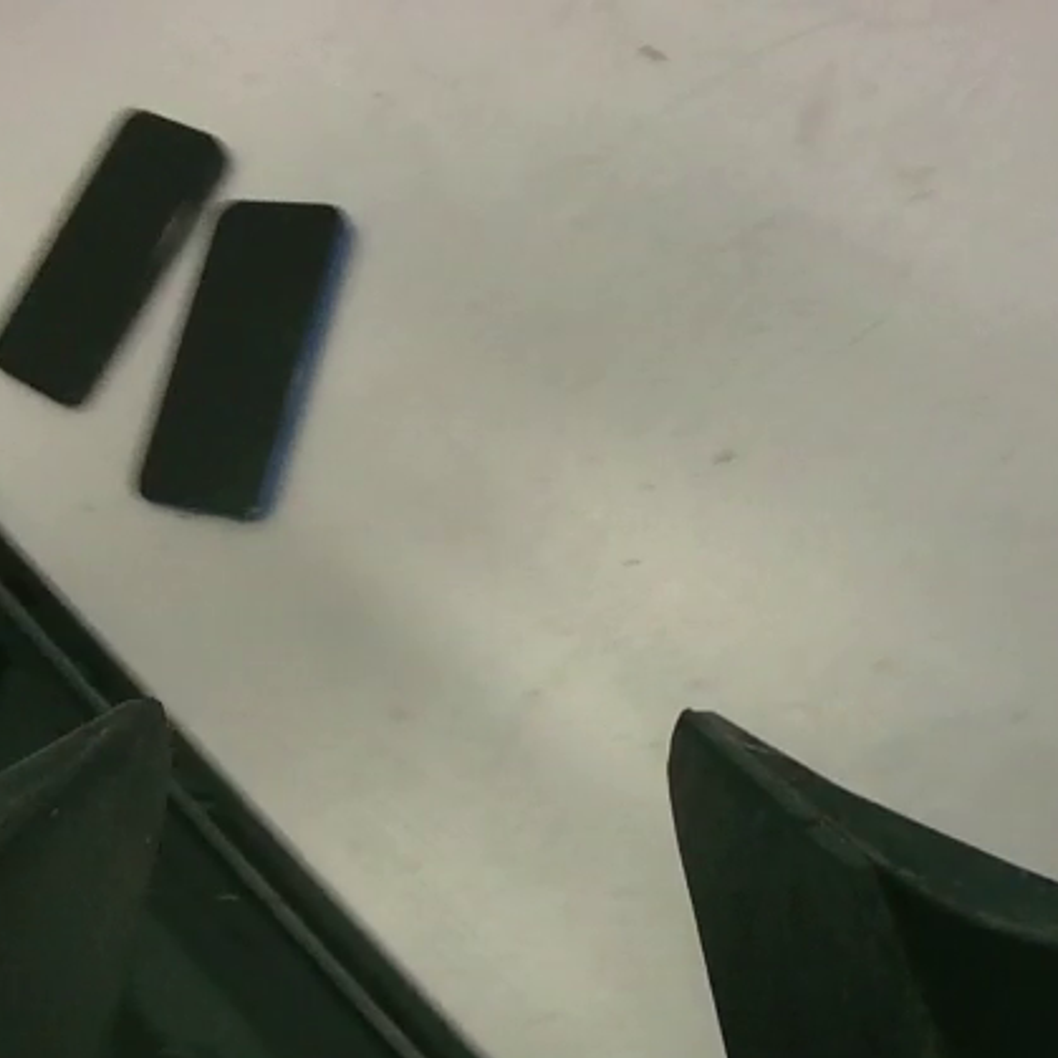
> the depth at the phone at (x=137, y=203)? Answer in centimetres.
48 cm
> How long is the phone at (x=137, y=203), as best you can tell? Answer in centimetres.
15 cm
